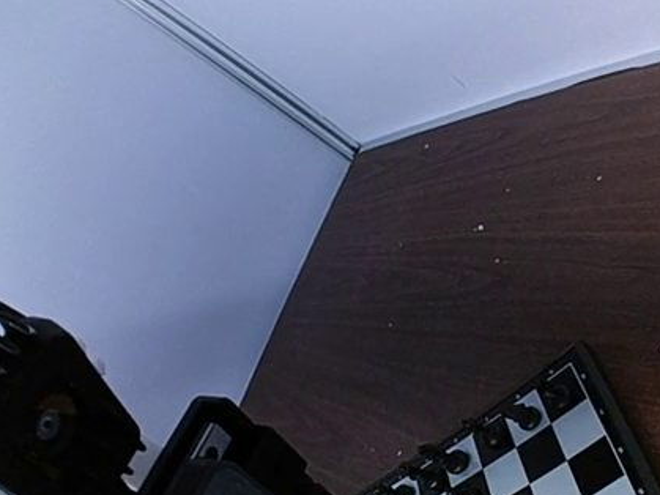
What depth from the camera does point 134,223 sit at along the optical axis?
0.753 m

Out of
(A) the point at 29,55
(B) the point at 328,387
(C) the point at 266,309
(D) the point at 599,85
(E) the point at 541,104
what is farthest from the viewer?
(C) the point at 266,309

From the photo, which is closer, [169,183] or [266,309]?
[169,183]

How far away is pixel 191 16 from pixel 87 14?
0.168 metres

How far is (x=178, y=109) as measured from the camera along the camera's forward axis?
79.9 centimetres

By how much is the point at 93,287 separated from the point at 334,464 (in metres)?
0.425

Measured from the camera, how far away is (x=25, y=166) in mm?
672

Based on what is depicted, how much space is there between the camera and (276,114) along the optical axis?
2.909 feet

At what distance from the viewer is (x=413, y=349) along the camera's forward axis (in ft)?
1.707

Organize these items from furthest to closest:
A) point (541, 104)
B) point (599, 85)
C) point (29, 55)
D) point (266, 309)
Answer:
point (266, 309) > point (29, 55) > point (541, 104) > point (599, 85)

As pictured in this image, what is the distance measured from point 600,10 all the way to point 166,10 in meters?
0.643

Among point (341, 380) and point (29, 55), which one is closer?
point (341, 380)

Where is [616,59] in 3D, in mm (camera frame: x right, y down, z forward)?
(298, -200, 482)

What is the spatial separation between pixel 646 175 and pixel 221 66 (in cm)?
67.1

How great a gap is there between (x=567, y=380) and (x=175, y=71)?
28.38 inches

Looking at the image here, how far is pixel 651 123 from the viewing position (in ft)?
1.321

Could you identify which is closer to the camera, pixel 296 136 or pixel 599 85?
pixel 599 85

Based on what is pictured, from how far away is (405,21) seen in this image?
600 millimetres

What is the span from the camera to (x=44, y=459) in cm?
9.8

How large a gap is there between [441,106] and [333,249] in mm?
257

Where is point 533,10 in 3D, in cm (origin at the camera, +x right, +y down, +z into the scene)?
(20.6, -24.8, 48.9)

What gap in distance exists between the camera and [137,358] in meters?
0.738

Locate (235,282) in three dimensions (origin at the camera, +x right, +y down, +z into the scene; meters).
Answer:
(-0.148, 0.055, 0.826)
